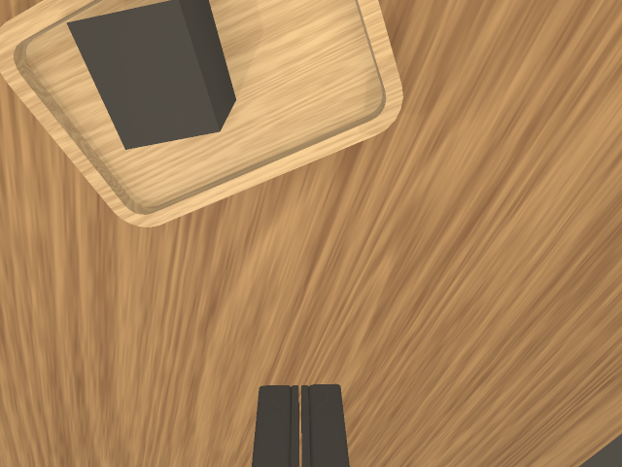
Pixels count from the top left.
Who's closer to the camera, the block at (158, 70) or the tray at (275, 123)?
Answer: The nearer one is the block.
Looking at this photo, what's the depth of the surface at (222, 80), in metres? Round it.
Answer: Around 0.15 m.
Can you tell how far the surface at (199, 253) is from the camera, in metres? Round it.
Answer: It's 0.23 m away.
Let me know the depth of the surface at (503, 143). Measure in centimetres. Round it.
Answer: Somewhere near 20 cm.
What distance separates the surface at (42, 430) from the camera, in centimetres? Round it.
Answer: It's about 32 cm away.
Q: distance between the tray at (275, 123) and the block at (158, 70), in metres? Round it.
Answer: It's about 0.07 m.
